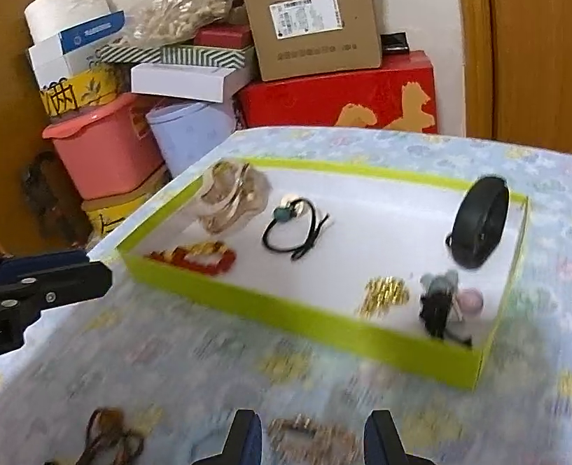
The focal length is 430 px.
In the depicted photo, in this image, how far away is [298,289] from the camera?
0.283 metres

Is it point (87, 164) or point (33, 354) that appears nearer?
point (33, 354)

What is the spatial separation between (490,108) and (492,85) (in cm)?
6.2

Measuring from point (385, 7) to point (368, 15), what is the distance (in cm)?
16.0

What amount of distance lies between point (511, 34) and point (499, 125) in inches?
9.08

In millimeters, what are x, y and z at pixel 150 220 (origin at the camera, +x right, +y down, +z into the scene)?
(-115, -13, 354)

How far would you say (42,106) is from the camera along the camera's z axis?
87.5cm

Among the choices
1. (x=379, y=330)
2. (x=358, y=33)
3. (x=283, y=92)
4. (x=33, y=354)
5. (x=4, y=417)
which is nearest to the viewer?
(x=379, y=330)

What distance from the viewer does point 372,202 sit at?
34.8 centimetres

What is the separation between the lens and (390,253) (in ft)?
0.963

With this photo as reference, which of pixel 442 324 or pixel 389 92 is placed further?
pixel 389 92

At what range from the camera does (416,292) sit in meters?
0.256

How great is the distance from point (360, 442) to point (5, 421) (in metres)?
0.251

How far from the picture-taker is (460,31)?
2.794 feet

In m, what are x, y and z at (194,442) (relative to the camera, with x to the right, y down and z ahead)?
(-0.050, 0.109, 0.204)

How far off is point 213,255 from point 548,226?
0.261 meters

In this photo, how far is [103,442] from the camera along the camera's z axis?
21.0 centimetres

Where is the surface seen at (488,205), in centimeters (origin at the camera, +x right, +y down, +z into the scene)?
(12.1, -2.0, 24.1)

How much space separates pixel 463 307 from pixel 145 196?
81.8 cm

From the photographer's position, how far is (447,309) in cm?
22.3

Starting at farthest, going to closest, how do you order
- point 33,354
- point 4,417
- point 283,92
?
point 283,92, point 33,354, point 4,417

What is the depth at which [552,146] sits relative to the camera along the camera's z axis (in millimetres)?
908

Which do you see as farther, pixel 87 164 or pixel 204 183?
pixel 87 164
